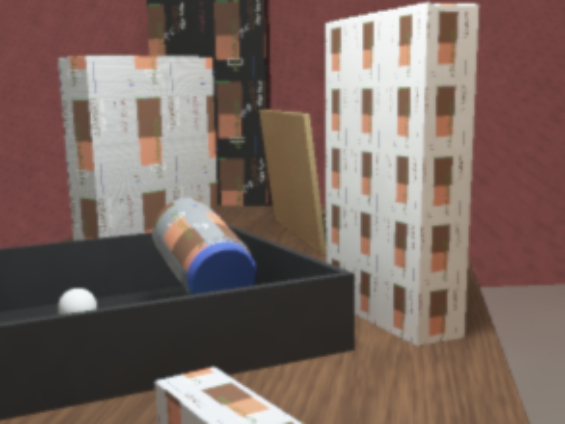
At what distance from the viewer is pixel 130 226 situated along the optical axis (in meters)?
0.97

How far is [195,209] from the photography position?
76.7 cm

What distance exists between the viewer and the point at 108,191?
3.094 feet

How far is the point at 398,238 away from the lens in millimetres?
701

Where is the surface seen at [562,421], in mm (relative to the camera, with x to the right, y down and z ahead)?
(832, 626, 2167)

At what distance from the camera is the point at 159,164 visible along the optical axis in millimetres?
1003

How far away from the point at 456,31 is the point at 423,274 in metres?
0.22

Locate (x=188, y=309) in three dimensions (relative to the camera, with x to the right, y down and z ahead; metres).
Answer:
(-0.079, 0.081, 0.593)

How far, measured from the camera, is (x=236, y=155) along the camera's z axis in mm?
2489

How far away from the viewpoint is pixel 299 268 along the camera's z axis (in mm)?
744

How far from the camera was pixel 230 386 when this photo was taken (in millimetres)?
500

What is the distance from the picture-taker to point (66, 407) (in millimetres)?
556

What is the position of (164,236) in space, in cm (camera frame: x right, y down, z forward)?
(-12.4, 2.6, 75.5)
